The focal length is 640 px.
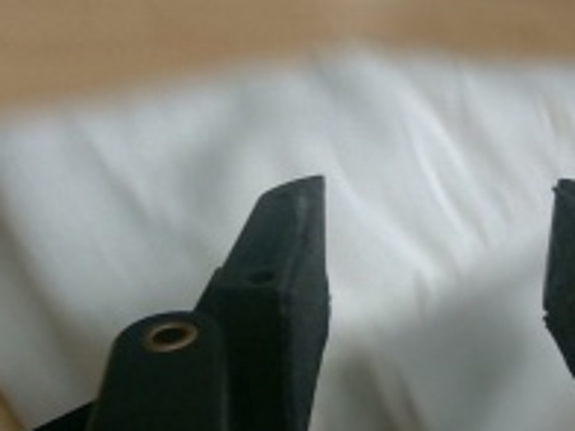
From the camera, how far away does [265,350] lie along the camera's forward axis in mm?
76

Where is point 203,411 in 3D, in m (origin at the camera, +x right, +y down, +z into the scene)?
(-0.007, 0.018, 0.060)

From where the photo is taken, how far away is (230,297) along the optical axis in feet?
0.248

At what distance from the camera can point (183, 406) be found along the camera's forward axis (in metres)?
0.061

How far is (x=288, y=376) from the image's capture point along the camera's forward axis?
7.8 cm

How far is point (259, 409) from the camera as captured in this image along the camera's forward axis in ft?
0.263

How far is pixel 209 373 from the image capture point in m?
0.064

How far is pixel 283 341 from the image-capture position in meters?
0.076

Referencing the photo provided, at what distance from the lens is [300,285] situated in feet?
0.267

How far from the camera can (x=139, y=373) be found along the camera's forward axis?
66 millimetres
